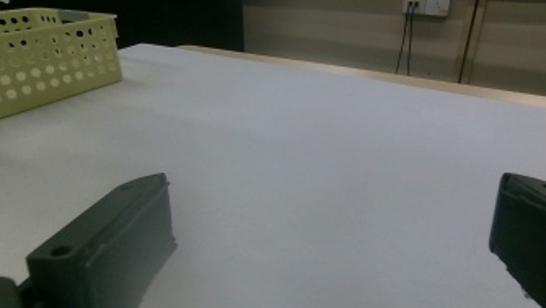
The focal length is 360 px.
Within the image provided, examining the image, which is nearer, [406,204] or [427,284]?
[427,284]

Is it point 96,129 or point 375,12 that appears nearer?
point 96,129

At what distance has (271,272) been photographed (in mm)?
192

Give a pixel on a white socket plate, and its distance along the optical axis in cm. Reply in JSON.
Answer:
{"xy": [426, 2], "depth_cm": 135.9}

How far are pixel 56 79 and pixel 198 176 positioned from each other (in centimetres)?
26.5

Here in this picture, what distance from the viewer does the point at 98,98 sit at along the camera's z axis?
444 millimetres

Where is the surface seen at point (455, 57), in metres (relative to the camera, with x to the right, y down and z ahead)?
(0.740, -0.389, 1.386)

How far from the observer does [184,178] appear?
27.9 cm

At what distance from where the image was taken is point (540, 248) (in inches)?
2.90

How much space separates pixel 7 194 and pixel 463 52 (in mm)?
1510

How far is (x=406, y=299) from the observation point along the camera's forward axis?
0.171 m

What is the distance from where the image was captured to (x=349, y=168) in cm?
27.8

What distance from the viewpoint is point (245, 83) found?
46.6 centimetres

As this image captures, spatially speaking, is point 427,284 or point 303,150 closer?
point 427,284

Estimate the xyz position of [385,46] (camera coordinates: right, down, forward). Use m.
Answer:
(0.494, -0.470, 1.526)

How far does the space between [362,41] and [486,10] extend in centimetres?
49.6

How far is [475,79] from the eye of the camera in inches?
54.27

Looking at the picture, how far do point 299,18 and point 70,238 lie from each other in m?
1.771
